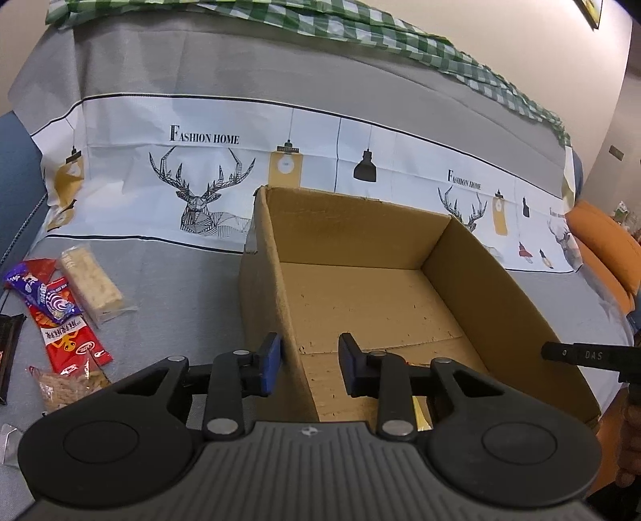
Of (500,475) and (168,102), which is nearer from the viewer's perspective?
(500,475)

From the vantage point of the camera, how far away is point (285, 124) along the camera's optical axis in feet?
1.668

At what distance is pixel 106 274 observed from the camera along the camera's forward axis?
0.305m

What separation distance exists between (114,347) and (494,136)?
0.962 meters

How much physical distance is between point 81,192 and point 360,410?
1.735 feet

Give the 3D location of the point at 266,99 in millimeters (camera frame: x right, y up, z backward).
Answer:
(-83, 308, -479)

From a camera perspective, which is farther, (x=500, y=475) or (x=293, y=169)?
(x=293, y=169)

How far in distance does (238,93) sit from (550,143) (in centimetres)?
109.5

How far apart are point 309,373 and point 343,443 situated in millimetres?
221

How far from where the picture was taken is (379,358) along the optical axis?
101 mm

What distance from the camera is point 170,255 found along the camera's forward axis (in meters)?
0.363

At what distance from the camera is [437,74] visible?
0.550 meters

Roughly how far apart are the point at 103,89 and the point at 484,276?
2.164 feet

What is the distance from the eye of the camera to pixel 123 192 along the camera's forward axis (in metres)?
0.437

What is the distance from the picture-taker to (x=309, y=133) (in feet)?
1.735

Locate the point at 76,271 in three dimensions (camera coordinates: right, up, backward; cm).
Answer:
(-26.8, -0.4, -26.2)

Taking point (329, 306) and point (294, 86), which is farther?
point (294, 86)

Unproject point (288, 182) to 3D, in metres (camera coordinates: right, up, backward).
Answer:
(-0.044, 0.162, -0.545)

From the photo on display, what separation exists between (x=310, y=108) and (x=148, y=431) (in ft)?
1.876

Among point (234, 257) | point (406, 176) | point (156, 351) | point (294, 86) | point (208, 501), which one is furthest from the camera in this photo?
point (406, 176)

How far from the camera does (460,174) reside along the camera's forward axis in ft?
2.207

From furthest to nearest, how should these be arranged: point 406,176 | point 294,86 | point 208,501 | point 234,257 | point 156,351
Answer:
point 406,176, point 294,86, point 234,257, point 156,351, point 208,501

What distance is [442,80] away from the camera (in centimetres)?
56.0
